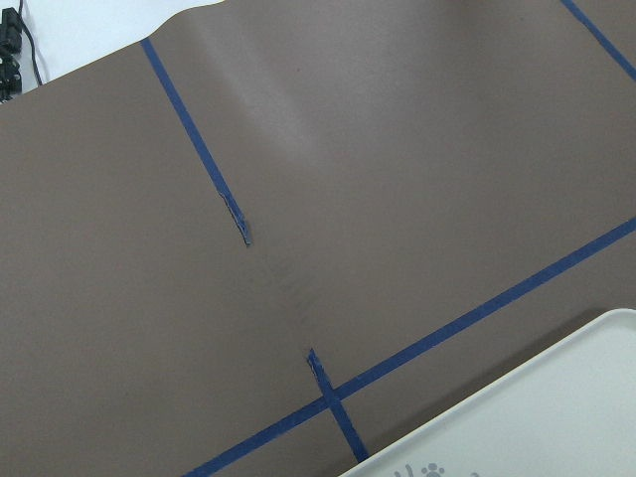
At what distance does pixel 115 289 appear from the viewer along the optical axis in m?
0.404

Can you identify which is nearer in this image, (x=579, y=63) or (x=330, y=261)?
(x=330, y=261)

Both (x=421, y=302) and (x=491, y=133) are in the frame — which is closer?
(x=421, y=302)

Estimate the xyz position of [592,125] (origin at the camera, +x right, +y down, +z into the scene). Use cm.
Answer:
(25.7, -10.8, 43.2)

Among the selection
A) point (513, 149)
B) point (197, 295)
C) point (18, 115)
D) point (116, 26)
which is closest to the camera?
point (197, 295)

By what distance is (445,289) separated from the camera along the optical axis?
1.289ft

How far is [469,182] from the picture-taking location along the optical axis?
42.1cm

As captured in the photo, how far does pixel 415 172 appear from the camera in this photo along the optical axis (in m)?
0.426

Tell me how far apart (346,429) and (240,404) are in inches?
3.40

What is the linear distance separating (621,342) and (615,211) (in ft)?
0.377

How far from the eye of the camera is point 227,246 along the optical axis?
0.412 metres

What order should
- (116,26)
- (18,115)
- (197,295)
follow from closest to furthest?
(197,295), (18,115), (116,26)

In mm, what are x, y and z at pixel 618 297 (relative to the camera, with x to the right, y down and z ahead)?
(250, 47, 385)

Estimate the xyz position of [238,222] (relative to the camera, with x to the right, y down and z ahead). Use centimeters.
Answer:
(-7.3, -1.7, 41.8)

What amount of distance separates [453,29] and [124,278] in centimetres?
40.1

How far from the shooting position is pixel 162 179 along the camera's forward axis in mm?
434

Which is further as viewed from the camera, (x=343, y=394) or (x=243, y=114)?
(x=243, y=114)

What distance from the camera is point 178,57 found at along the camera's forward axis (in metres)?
0.473

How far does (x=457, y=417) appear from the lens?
14.20 inches

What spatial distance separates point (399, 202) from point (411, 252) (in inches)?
1.90

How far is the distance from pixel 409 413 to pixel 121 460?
23.0 cm

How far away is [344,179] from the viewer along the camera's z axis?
0.427 meters

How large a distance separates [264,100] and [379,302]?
0.226m
